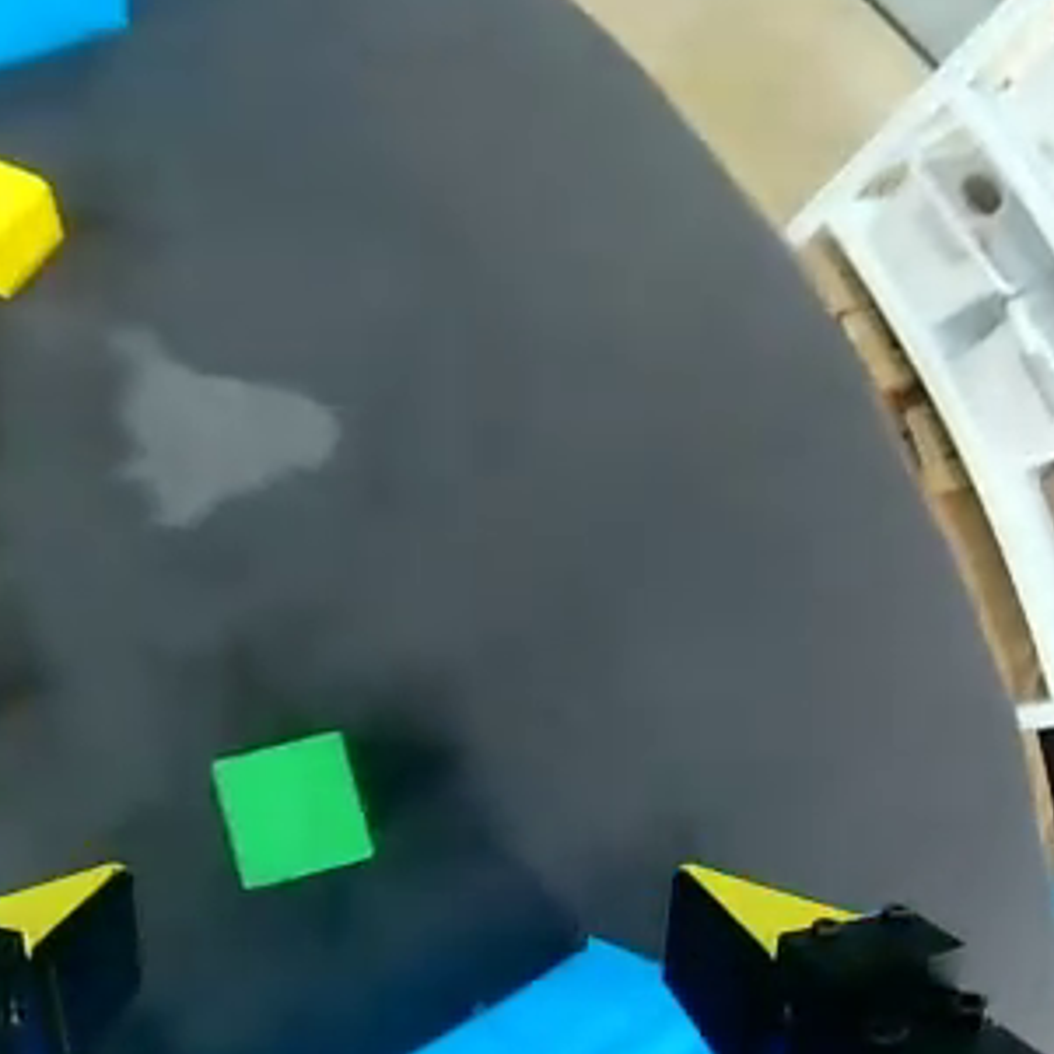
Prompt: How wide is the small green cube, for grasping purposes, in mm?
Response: Approximately 30 millimeters.

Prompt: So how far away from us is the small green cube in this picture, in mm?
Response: Approximately 150 millimeters.

